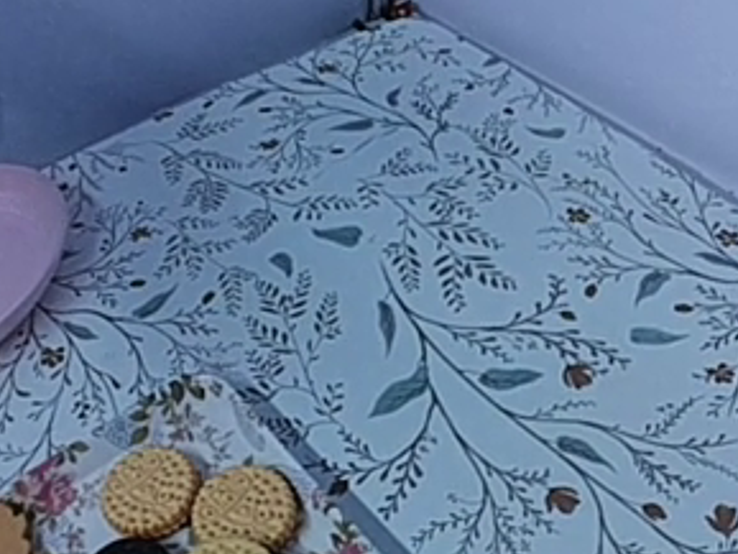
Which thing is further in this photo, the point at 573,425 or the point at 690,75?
the point at 690,75

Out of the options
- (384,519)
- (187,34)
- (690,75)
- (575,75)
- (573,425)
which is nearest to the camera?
(384,519)

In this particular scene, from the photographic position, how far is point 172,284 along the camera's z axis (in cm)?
50.9

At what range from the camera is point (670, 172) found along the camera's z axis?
539 millimetres

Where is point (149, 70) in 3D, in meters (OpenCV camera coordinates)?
(-0.188, -0.174, 0.710)

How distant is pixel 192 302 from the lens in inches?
19.44

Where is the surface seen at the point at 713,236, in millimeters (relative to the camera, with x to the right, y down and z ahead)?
(204, -27, 489)

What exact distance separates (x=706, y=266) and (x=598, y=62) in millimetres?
198

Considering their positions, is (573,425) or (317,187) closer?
(573,425)

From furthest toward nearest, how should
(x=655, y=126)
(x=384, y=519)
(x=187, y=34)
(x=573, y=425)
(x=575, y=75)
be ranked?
(x=187, y=34) > (x=575, y=75) > (x=655, y=126) > (x=573, y=425) > (x=384, y=519)

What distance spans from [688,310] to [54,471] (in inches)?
13.35

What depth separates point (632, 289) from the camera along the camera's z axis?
1.521ft

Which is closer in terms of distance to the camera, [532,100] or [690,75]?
[690,75]

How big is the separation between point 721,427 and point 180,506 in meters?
0.256

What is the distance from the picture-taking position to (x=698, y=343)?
43.0 cm

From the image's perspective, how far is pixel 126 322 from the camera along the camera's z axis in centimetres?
48.9

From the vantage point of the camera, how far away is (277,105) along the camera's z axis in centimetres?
64.3

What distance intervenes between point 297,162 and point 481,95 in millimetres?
145

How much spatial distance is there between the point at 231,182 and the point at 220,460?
8.96 inches

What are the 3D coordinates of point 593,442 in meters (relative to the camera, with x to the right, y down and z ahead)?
(0.105, 0.078, 0.393)

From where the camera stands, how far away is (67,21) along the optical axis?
0.645m

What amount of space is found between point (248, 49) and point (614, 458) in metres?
0.515

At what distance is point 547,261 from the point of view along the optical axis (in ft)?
1.600
